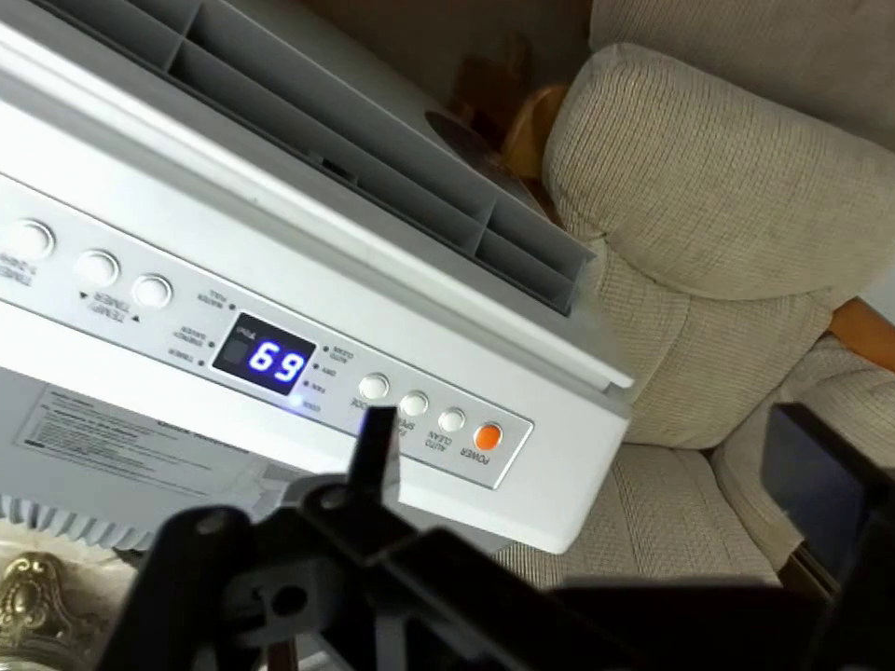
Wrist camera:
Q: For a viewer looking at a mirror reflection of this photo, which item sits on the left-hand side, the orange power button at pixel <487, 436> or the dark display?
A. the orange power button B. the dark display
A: A.
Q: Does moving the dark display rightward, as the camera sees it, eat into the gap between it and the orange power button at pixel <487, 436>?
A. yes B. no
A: A.
